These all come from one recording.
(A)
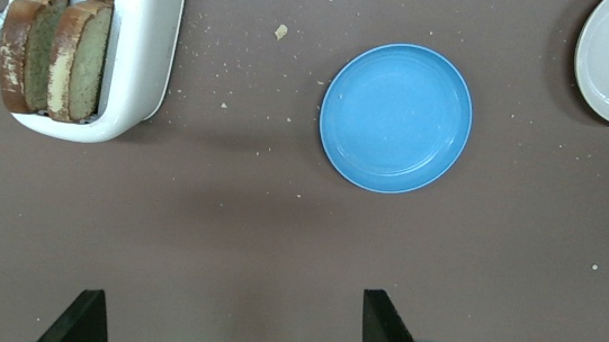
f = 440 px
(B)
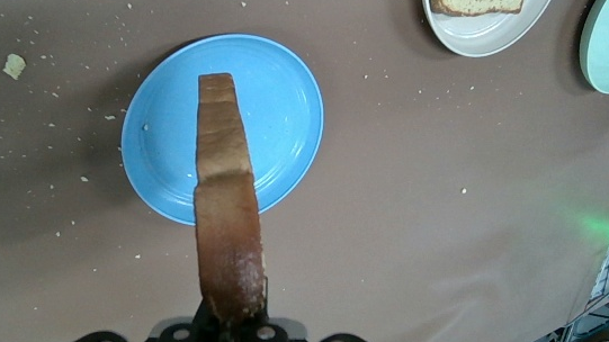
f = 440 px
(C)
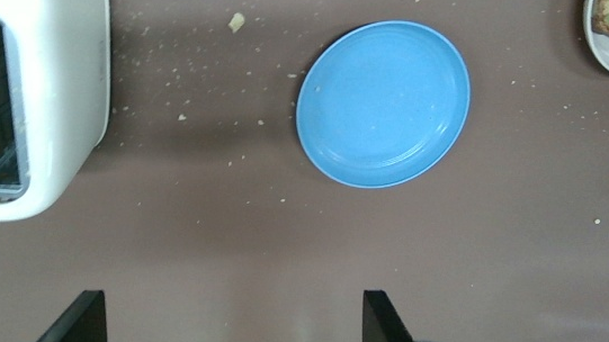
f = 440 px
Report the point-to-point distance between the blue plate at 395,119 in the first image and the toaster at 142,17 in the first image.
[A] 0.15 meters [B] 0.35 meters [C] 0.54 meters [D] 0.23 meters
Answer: B
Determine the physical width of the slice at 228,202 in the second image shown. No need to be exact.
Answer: 0.02 meters
